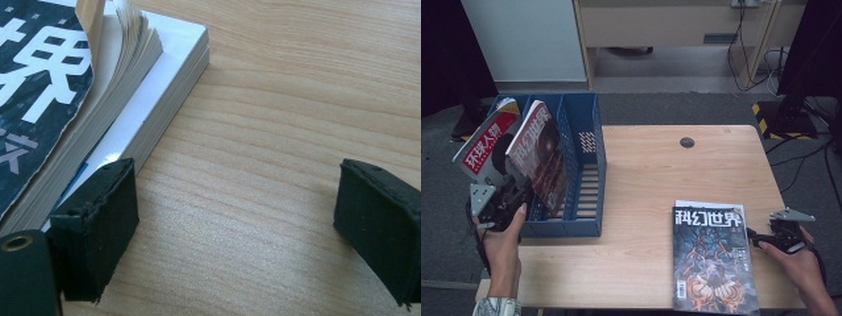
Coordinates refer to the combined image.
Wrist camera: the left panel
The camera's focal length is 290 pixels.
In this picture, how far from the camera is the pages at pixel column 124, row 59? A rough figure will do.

4 in

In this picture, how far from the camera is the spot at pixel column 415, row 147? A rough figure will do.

5 in

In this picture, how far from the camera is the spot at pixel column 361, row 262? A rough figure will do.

4 in

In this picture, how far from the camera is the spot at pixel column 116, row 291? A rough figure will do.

4 in

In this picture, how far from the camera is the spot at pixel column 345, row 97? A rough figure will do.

5 in

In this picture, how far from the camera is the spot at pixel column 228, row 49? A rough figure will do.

6 in

